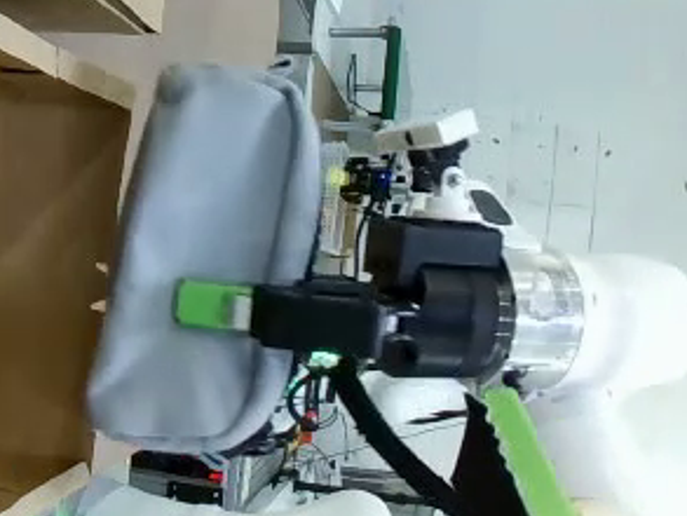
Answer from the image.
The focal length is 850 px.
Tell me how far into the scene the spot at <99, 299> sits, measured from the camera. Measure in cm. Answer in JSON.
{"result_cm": 49.3}
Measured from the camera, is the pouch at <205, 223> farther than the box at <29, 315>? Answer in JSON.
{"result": false}
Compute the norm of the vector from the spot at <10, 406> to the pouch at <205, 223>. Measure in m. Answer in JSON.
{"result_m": 0.196}
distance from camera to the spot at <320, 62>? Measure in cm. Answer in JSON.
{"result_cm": 201.8}
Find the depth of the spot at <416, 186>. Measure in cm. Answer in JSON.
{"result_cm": 49.3}
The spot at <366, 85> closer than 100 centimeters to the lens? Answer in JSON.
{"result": false}
